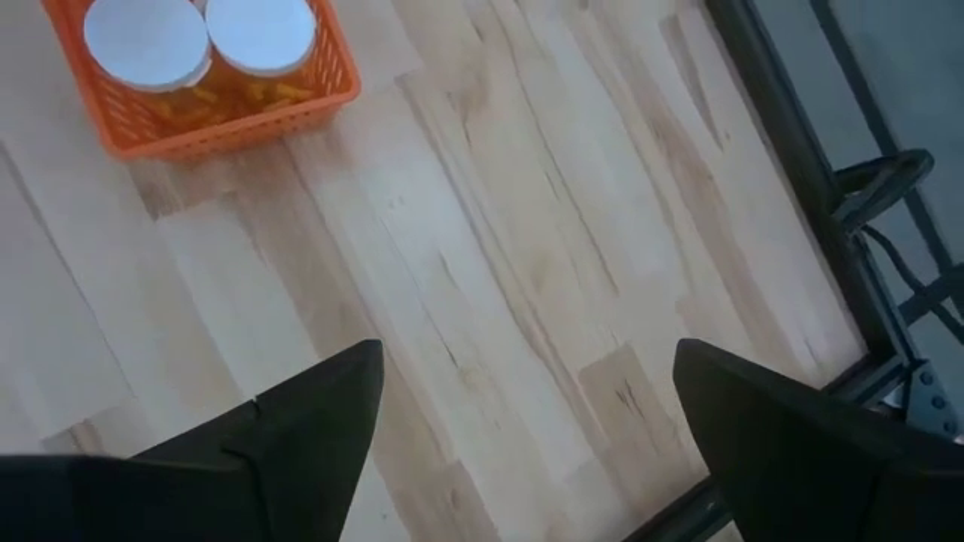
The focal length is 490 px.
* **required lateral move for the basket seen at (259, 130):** left
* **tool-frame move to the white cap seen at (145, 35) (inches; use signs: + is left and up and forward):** (+6.0, +3.1, +5.0)
